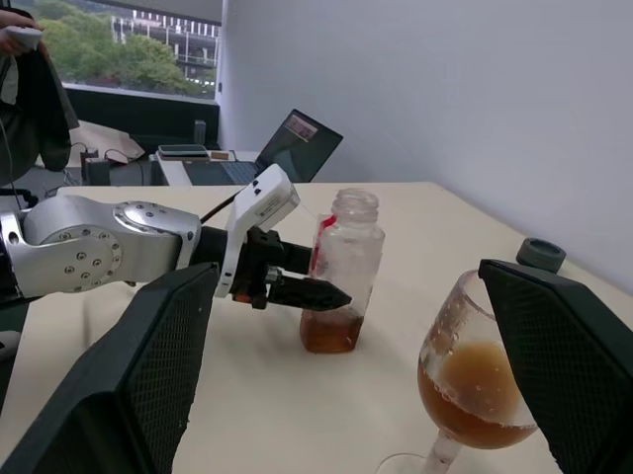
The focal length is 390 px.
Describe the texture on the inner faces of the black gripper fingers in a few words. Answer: A fine, grid-like texture
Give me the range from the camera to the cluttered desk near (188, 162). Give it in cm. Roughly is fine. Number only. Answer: 96
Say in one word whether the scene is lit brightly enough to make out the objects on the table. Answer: Yes
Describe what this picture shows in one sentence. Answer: A robot arm's gripper is at a clear bottle holding some reddish-brown liquid on a pale table, while black gripper fingers in the foreground are near a stemmed glass of brownish liquid.
